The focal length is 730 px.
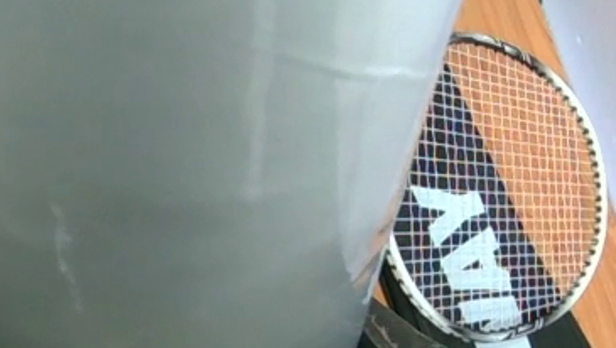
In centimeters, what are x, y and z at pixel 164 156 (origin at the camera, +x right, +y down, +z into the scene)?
(-1.2, -0.2, 6.0)

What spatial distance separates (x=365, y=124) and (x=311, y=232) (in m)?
0.013

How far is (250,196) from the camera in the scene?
66 mm

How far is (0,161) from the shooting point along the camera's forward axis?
0.195 ft

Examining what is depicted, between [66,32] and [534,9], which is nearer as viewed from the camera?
[66,32]

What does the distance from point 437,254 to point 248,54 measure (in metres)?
0.438

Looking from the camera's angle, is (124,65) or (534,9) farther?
(534,9)

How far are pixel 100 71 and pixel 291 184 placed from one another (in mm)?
22

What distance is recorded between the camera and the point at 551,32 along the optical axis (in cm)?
62.2

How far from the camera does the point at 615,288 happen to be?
2.075ft

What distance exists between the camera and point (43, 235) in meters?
0.065

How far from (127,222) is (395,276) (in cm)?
39.3

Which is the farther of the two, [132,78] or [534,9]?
[534,9]

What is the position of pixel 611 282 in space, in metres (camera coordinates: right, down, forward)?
(0.236, 0.088, 0.631)

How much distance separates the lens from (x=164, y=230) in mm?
66

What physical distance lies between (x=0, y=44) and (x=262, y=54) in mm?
20

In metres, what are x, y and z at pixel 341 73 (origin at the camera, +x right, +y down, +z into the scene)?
(0.002, -0.008, 0.063)

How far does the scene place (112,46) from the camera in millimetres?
53

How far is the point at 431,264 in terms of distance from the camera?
478 millimetres

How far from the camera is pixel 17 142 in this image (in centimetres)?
5.8
